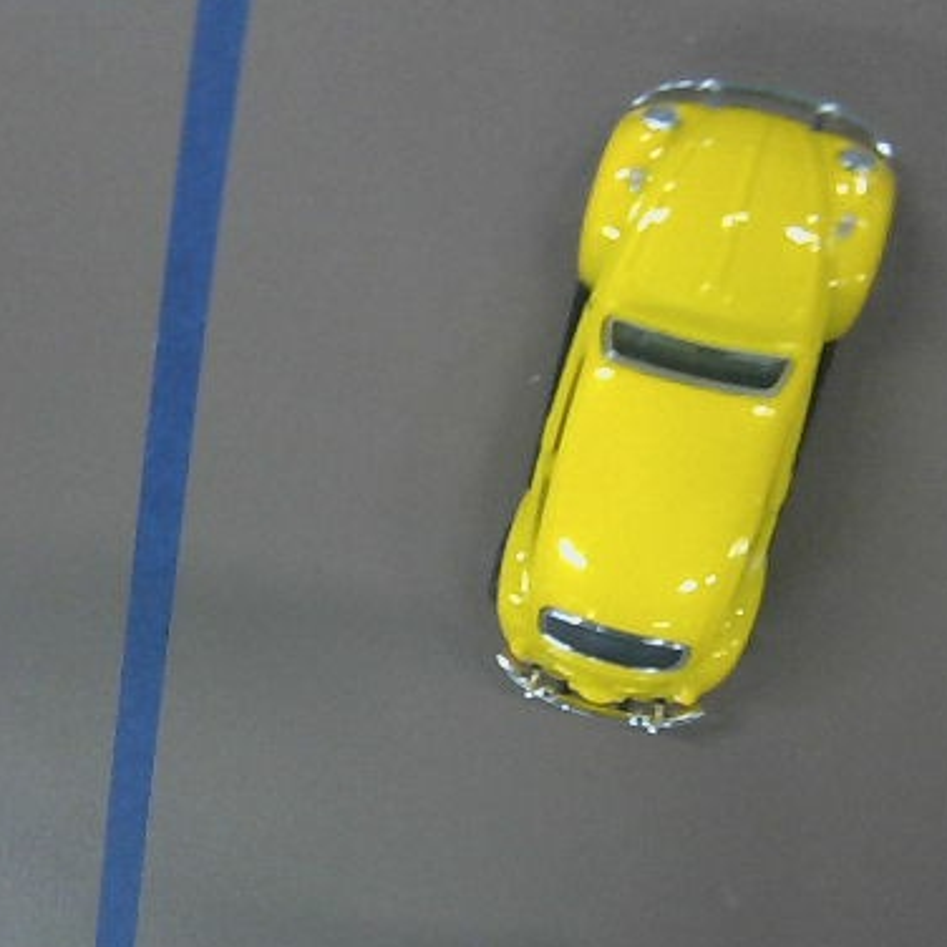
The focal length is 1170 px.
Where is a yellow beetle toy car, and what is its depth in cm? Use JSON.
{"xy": [698, 399], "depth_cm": 19.2}
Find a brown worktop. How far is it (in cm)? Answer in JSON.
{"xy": [923, 925], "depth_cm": 24.6}
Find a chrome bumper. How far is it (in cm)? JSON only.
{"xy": [648, 716], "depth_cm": 22.0}
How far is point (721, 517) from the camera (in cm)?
19.6
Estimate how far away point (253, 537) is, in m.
0.246
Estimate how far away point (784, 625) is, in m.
0.230
